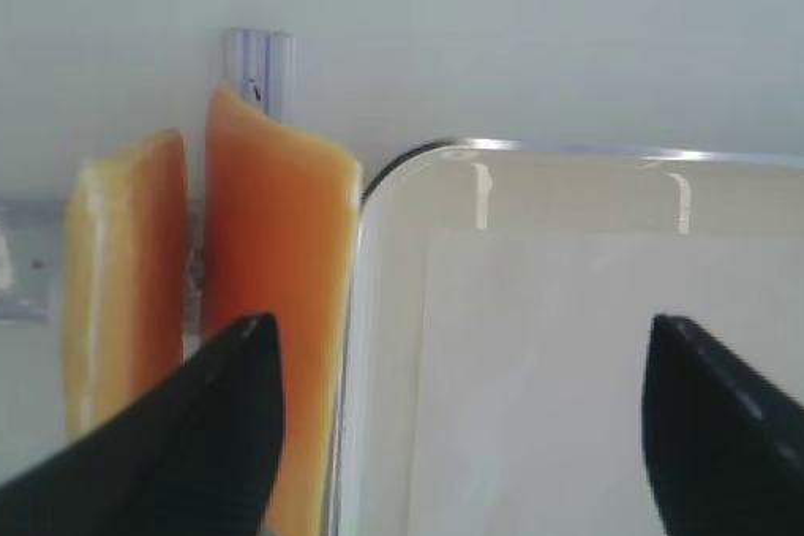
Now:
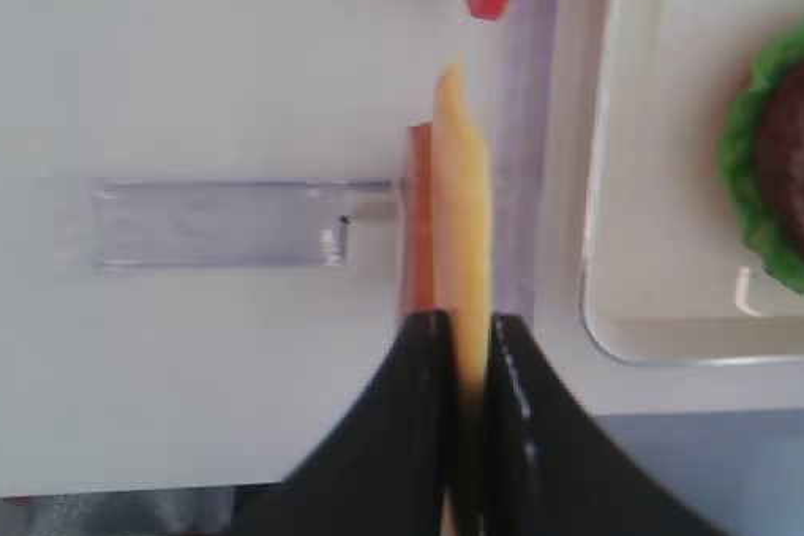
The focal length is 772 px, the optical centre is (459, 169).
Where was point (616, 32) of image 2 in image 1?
out of view
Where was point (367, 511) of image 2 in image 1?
on the gripper
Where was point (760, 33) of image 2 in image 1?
out of view
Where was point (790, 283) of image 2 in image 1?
out of view
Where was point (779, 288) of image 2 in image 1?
out of view
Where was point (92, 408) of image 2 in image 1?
out of view
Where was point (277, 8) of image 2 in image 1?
out of view
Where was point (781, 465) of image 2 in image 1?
out of view
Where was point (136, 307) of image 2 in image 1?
out of view
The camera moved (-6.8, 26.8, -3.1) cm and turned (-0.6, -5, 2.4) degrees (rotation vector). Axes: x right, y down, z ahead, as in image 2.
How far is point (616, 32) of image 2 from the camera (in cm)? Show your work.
Same point in image 1: out of view, so can't triangulate
Estimated depth ~ 29.8 cm
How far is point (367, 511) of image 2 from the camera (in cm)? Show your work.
Same point in image 1: it moves with the camera, so can't triangulate
Estimated depth ~ 6.8 cm
